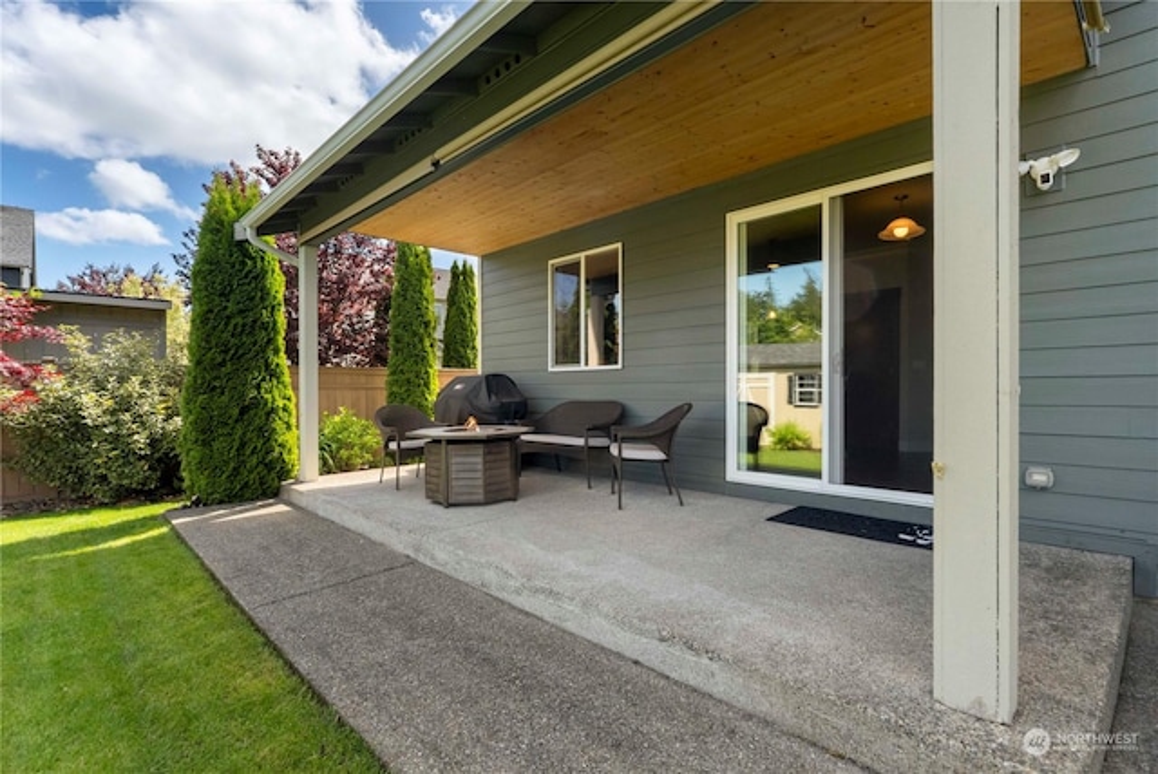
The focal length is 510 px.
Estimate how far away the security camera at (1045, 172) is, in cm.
278.1
